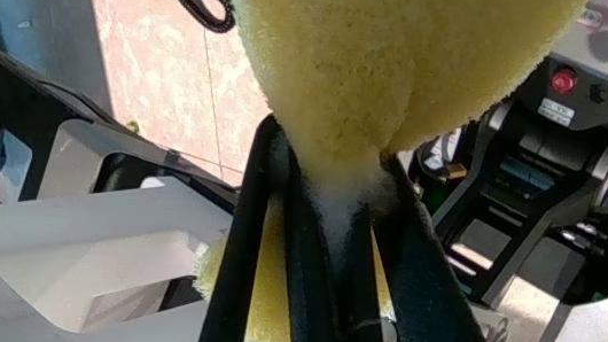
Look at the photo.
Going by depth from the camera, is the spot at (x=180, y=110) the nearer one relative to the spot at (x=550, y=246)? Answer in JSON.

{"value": false}

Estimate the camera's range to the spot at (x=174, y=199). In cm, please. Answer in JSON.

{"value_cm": 46.4}

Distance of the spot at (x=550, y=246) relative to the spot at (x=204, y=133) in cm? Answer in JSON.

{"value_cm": 90.8}

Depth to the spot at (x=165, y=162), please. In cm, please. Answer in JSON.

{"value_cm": 51.6}

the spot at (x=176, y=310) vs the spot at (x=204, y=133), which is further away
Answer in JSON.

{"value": "spot at (x=204, y=133)"}

